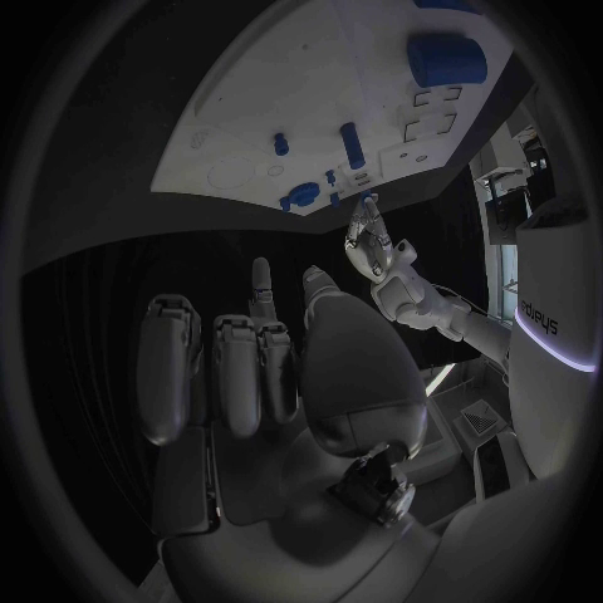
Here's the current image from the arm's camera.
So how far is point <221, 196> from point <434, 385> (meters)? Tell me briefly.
Somewhere around 1.863 meters.
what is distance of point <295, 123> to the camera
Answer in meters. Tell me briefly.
About 0.122 meters from the camera.
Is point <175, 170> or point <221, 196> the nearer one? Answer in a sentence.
It looks like point <175, 170> is nearer.
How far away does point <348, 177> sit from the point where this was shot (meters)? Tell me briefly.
0.271 meters or so.
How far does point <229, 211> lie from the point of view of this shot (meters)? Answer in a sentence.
It's about 0.296 meters away.
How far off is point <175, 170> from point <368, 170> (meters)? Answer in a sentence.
That's roughly 0.301 meters.
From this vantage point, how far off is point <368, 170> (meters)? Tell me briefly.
Approximately 0.257 meters.
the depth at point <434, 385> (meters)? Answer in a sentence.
It's 1.204 meters away.
